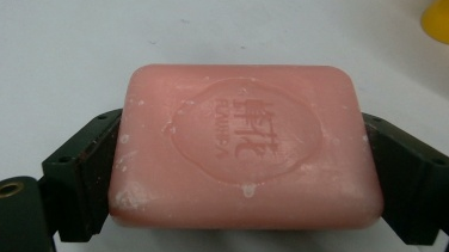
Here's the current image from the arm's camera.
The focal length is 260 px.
Input: Quick one: depth of the pink soap bar near 244,145?
Output: ~7.0 cm
Input: How much does the pink soap bar near 244,145 measure along its longest side?
Output: ~7.1 cm
Input: I'd like to know the width of the pink soap bar near 244,145.
Output: ~4.7 cm
